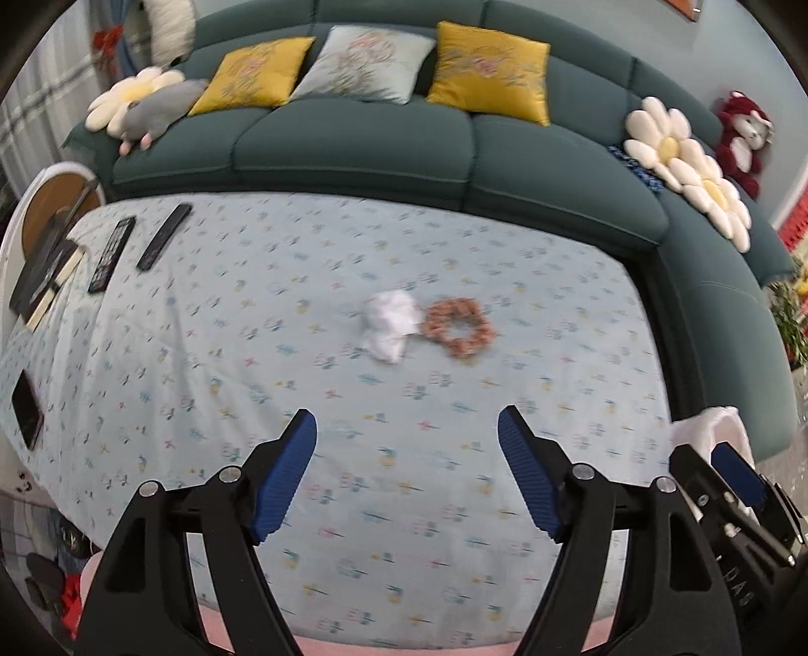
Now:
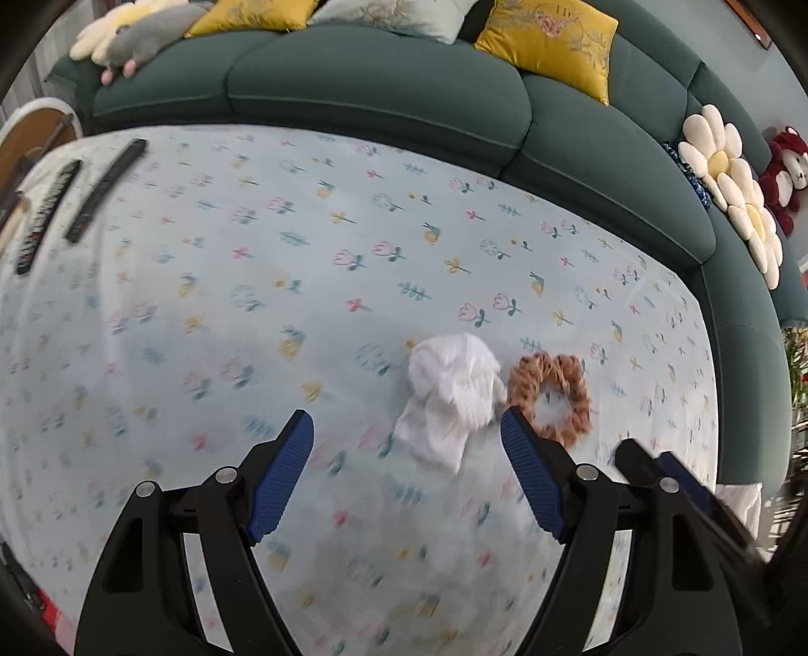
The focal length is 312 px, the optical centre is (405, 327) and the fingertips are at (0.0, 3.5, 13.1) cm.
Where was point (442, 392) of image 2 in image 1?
[379, 315]
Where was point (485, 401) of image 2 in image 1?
[406, 318]
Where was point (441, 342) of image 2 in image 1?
[380, 293]
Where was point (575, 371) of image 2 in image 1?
[475, 306]
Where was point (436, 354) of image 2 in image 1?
[377, 299]
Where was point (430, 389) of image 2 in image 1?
[375, 316]
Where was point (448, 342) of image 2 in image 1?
[383, 293]
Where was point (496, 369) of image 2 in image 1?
[413, 302]
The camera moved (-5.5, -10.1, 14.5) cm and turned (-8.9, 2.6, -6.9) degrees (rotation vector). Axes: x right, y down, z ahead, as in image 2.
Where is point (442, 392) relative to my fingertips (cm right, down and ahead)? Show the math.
In image 1: (379, 315)
Lens distortion: small
Corrected for the turn = (379, 315) rotated by (8.9, -2.6, 6.9) degrees = (369, 262)
Disparity in y = 262 - 392 = -130 px
Pixels from centre = 262 - 327 = -65 px
Depth = (focal length · move down - pixels from centre · move ahead) / disparity = (312 · (-10.1) - (-65) · 14.5) / (-130) = (-3151.2 - (-942.5)) / (-130) = -2208.7 / (-130) = 17.0 cm
Right of the camera = (x - centre x) · depth / focal length = (442 - 405) · 17.0 / 312 = 2.0 cm
Down from the camera = (y - centre y) · depth / focal length = (392 - 327) · 17.0 / 312 = 3.5 cm
Offset = (right, down, depth) - fingertips = (2.0, 3.5, 17.0) - (0.0, 3.5, 13.1) = (2.0, 0.0, 3.9) cm
Between the fingers? no
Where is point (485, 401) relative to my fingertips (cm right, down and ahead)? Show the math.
In image 1: (406, 318)
Lens distortion: small
Corrected for the turn = (406, 318) rotated by (8.9, -2.6, 6.9) degrees = (396, 268)
Disparity in y = 268 - 401 = -133 px
Pixels from centre = 268 - 327 = -59 px
Depth = (focal length · move down - pixels from centre · move ahead) / disparity = (312 · (-10.1) - (-59) · 14.5) / (-133) = (-3151.2 - (-855.5)) / (-133) = -2295.7 / (-133) = 17.3 cm
Right of the camera ≈ 4.6 cm
Down from the camera ≈ 4.3 cm
Offset = (right, down, depth) - fingertips = (4.6, 4.3, 17.3) - (0.0, 3.5, 13.1) = (4.6, 0.8, 4.2) cm
Between the fingers? no
